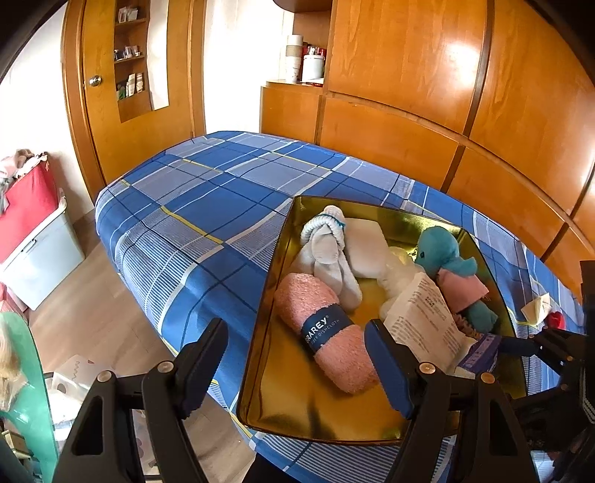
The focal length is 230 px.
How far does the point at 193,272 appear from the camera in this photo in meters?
0.240

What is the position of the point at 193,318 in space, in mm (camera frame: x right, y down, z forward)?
(-103, 60, 209)

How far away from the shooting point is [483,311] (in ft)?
0.610

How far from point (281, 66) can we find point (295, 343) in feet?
4.029

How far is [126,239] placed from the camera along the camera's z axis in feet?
0.932

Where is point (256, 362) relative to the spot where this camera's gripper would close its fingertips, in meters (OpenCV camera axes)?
(-0.030, 0.045, 0.032)

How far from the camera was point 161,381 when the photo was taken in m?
0.061

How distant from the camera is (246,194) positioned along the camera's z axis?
1.230 ft

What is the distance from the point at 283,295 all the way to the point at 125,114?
247.5 centimetres

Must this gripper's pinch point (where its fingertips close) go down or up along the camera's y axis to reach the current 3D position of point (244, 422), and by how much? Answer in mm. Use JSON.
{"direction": "down", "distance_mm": 63}

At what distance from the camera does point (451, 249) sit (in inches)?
8.58

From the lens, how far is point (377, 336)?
97 mm

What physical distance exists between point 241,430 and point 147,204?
38.4cm

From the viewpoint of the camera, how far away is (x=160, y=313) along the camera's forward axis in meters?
0.227

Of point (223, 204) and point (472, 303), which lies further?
point (223, 204)

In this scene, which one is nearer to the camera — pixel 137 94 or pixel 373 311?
pixel 373 311

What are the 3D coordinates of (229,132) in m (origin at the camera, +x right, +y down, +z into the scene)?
(-0.219, -0.420, 0.649)

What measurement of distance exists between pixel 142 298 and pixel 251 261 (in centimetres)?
15.2

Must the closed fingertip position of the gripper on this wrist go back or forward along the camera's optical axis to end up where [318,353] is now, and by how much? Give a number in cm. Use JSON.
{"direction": "forward", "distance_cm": 4.4}

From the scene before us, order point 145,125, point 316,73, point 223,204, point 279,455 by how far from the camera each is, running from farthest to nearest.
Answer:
point 145,125 > point 316,73 > point 223,204 > point 279,455

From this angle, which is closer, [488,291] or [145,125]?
[488,291]

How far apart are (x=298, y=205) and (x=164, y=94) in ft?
5.158

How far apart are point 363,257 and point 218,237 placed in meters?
0.185

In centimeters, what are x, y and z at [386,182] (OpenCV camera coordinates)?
(19.6, -16.5, 44.8)

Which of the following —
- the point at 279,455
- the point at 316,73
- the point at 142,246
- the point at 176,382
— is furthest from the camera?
the point at 316,73

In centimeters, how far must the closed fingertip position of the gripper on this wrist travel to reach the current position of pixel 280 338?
8.7

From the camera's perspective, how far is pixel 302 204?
29.9 centimetres
